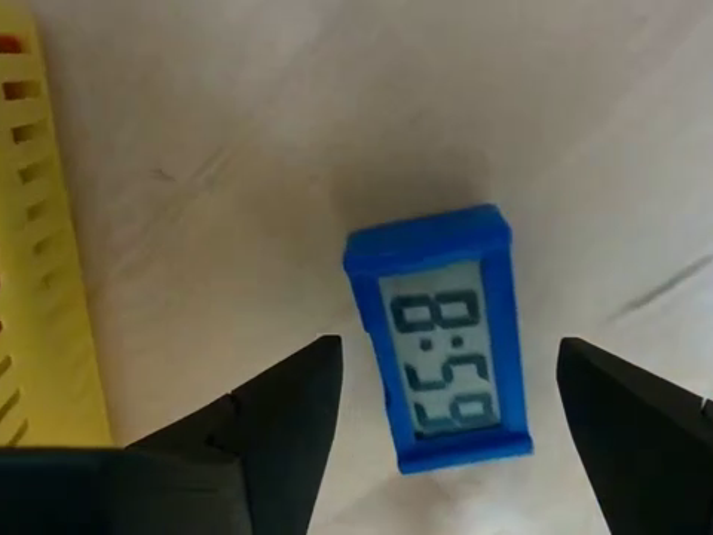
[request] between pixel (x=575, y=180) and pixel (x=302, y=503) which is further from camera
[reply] Pixel (x=575, y=180).
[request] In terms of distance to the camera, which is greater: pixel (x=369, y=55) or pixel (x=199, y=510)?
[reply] Pixel (x=369, y=55).
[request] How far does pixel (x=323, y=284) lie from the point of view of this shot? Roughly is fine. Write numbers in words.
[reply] Eleven centimetres.
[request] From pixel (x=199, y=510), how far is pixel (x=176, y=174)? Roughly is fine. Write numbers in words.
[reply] Seven centimetres.
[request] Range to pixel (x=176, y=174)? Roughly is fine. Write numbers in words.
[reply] Eleven centimetres.
